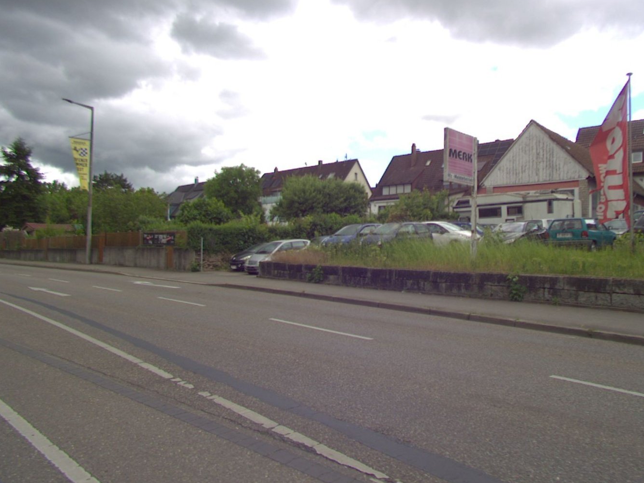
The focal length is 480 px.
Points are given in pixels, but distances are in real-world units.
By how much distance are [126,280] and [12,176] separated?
150 ft

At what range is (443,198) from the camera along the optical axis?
137 ft

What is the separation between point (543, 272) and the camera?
1138cm

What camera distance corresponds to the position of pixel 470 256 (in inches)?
528

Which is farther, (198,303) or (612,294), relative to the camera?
(198,303)

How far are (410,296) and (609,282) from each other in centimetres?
486

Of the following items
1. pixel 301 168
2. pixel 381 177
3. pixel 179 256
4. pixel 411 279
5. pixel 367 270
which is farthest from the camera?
pixel 301 168

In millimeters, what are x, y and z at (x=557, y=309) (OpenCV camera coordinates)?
(5057, 1425, 9986)

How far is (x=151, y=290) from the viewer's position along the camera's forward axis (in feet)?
56.4

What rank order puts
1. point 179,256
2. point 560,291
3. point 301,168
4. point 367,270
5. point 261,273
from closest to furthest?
point 560,291 < point 367,270 < point 261,273 < point 179,256 < point 301,168

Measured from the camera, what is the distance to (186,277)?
2320cm

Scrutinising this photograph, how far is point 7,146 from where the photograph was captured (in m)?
58.8

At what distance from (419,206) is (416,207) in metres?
0.26

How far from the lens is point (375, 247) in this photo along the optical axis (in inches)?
665

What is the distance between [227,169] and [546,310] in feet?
198

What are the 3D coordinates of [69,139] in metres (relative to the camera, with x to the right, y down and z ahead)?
(-17.60, -6.95, 35.44)

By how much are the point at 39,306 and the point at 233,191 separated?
54520mm

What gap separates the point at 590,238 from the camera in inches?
607

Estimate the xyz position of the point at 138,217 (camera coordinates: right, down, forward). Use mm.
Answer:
(-16970, -2178, 46740)

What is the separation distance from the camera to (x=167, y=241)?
1116 inches

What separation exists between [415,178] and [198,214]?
27.4 m

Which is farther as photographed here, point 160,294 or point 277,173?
point 277,173
